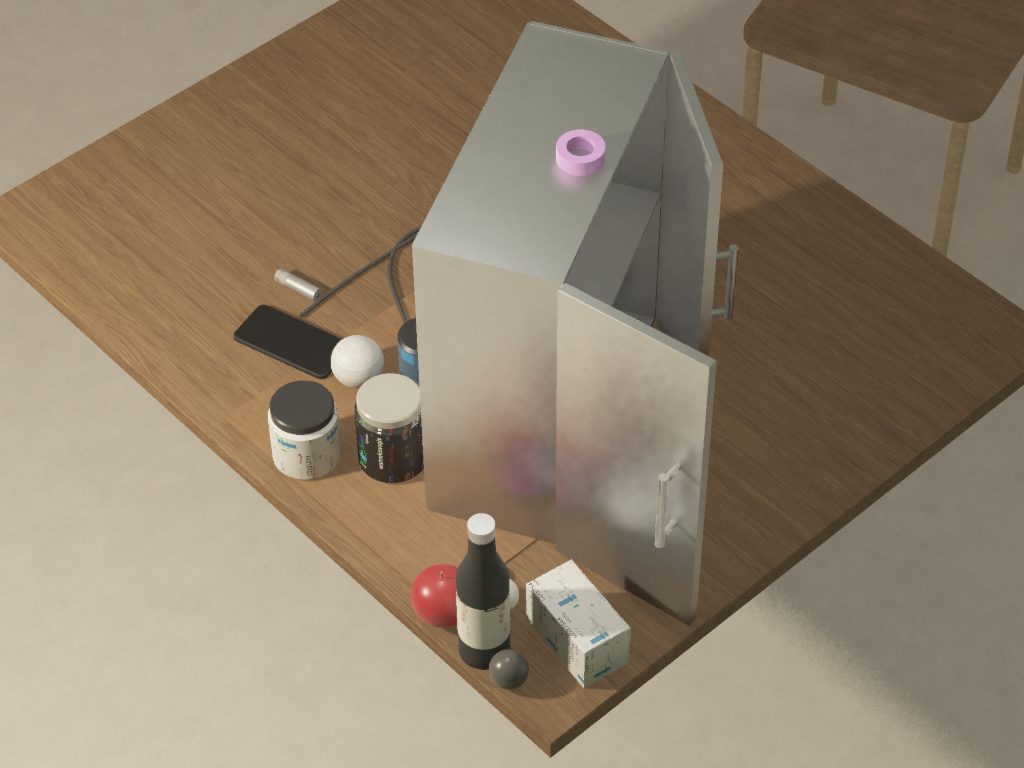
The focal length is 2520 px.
Taking 7 m as the threshold, is the phone seen at (288, 340) beyond it from the camera? (Y/N) N
need distance the bottle seen at (482, 596) to the jar seen at (304, 430)
In m, please. Use a full sentence. The bottle seen at (482, 596) and the jar seen at (304, 430) sit about 0.36 m from each other.
Depth estimate for the bottle seen at (482, 596), please. In m, please. Use a full sentence. The z-distance from the camera to the bottle seen at (482, 596) is 2.78 m.
How far are the spot at (503, 513) and the phone seen at (288, 340) from each other in m? Use a full sentence. The spot at (503, 513) and the phone seen at (288, 340) sit about 0.41 m from each other.
Estimate how far from the lens the spot at (71, 203) is. In m, please. Use a full sentence. The z-distance from the camera to the spot at (71, 203) is 3.40 m.
Give me the depth of the spot at (270, 452). In m, please. Use a full sentence. The distance from the camera to the spot at (270, 452) comes out to 3.10 m.
